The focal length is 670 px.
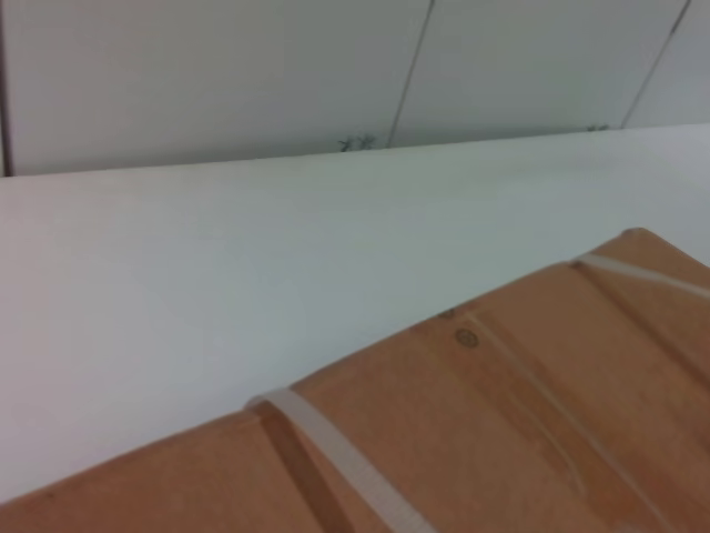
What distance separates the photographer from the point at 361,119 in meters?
0.73

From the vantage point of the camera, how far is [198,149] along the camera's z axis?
0.66 meters

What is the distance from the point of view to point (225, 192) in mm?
606

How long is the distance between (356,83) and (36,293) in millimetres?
390

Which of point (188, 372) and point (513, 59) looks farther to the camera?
point (513, 59)

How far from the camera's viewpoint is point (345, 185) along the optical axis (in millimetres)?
664

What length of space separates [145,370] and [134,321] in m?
0.04

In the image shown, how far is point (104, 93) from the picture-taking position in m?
0.58

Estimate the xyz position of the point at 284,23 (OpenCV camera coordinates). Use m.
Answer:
(-0.057, -0.224, 0.619)

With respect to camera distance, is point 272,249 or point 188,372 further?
point 272,249

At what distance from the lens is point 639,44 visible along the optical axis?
0.87 metres

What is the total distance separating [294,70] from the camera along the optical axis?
655mm

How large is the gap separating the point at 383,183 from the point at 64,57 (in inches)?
12.14

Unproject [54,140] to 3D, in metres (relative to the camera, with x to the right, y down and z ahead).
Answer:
(-0.248, -0.110, 0.579)

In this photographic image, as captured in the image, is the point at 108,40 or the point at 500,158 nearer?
the point at 108,40

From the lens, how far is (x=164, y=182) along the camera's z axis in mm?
596

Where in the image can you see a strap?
(345,468)

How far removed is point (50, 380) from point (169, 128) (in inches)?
11.80
